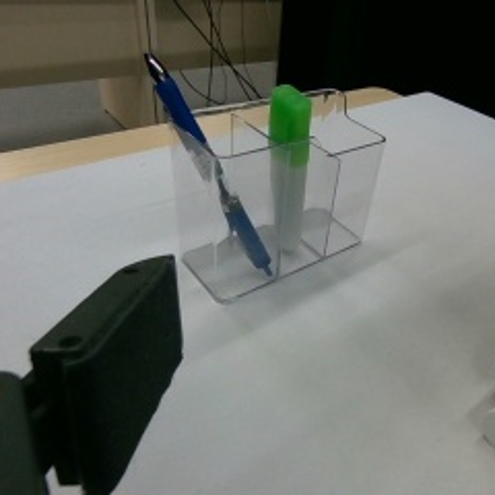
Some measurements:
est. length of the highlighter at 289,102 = 10 cm
